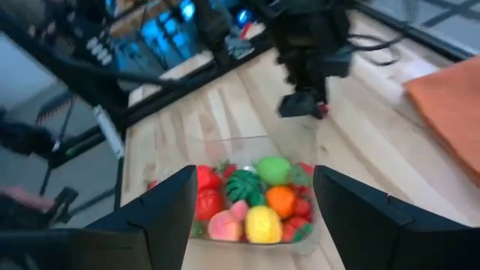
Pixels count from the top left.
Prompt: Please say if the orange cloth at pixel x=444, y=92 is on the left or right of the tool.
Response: I'd say right.

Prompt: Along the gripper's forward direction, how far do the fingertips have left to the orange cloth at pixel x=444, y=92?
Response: Roughly 11.6 in ahead of the tips.

